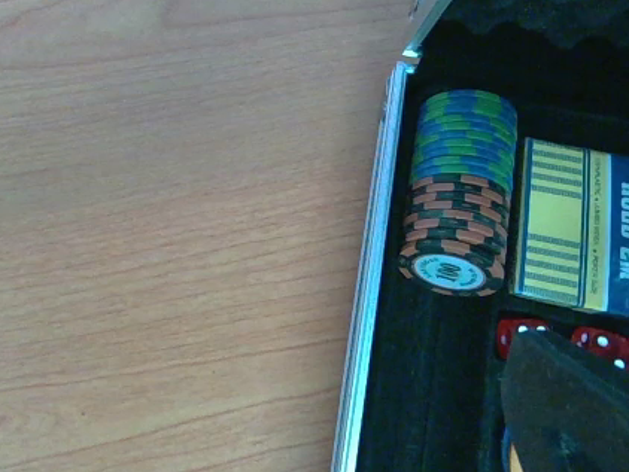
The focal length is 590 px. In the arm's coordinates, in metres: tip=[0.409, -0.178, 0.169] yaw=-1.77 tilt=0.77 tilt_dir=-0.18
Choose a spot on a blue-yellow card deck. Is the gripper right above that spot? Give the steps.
Blue-yellow card deck: pixel (614, 228)
Spot straight below the gripper: (242, 362)
Error right in the picture: about 0.148 m
Error up in the picture: about 0.050 m
Picture right, in the arm's axes = (cos(yaw), sin(yaw)) = (cos(-1.77), sin(-1.77)) = (-0.198, -0.980)
Picture up, in the arm's axes = (-sin(yaw), cos(yaw)) = (0.980, -0.198)
Move = error right * picture right + error up * picture up = 0.148 * (-0.198, -0.980) + 0.050 * (0.980, -0.198) = (0.020, -0.155) m
Target = tip + move = (0.409, -0.178) + (0.020, -0.155) = (0.429, -0.333) m
Distance to move = sqrt(0.020^2 + (-0.155)^2) = 0.156 m
Lined up (within 0.02 m)? 0.156 >= 0.02, so no
